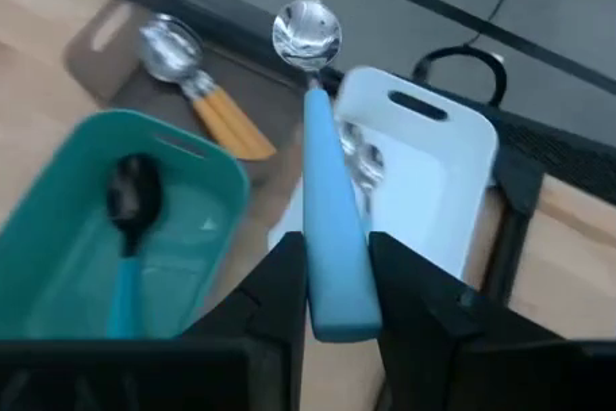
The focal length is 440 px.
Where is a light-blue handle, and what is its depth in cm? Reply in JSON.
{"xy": [342, 294], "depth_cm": 8.7}
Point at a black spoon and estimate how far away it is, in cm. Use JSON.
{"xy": [135, 183], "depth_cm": 37.1}
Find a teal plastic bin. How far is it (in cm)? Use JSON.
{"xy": [37, 292], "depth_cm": 34.6}
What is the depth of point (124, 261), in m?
0.350
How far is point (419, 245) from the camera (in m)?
0.406
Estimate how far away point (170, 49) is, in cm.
43.1
